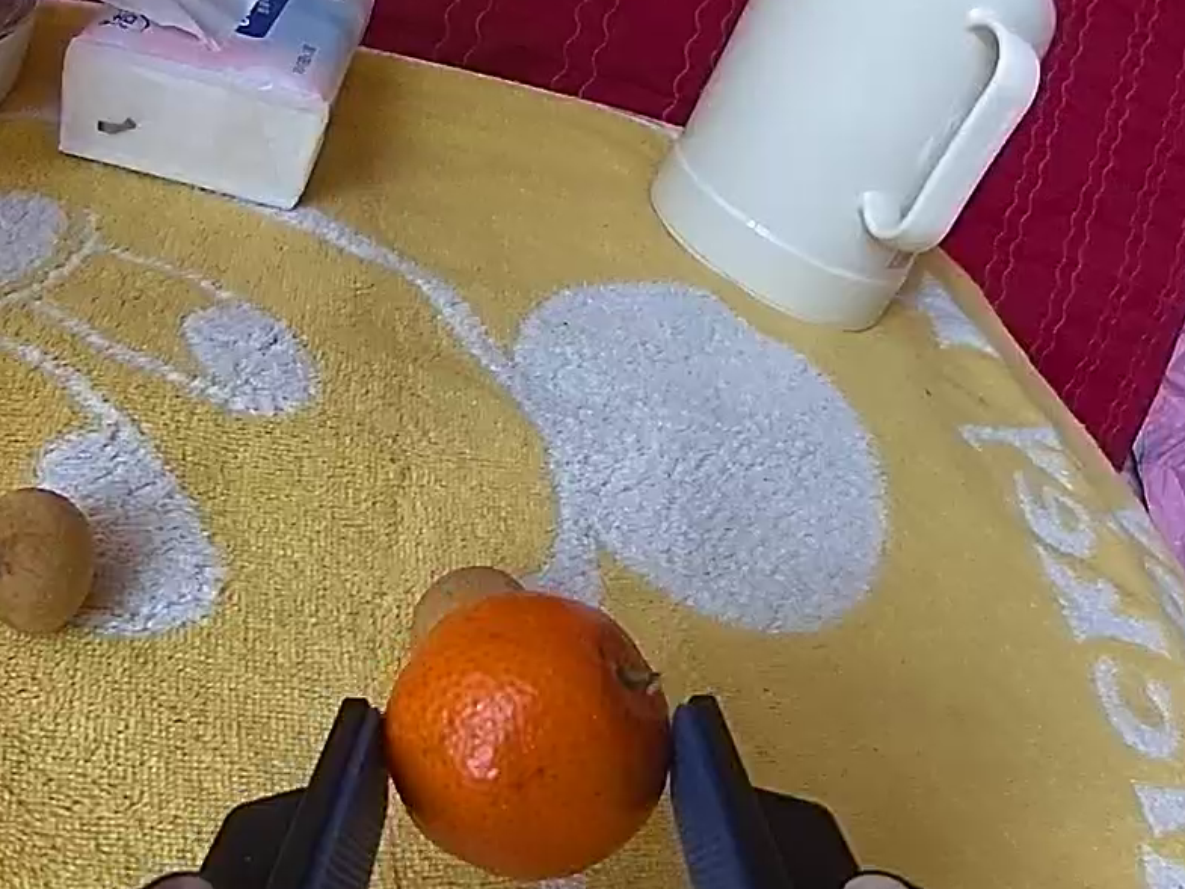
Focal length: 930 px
If a flash went off at the camera, which object would its light reach first, the tissue pack at 231,118 or the round orange at 524,717? The round orange.
If the photo were cut vertically halfway between the round orange at 524,717 and the small brown round fruit at 29,533, would the round orange at 524,717 be on the right or left piece? Right.
If the image is given a quarter turn clockwise, would the round orange at 524,717 end up below or above the tissue pack at 231,118? Below.
If you swept your eyes down from the top edge of the picture, which of the tissue pack at 231,118 or the round orange at 524,717 would you come to first? The tissue pack.
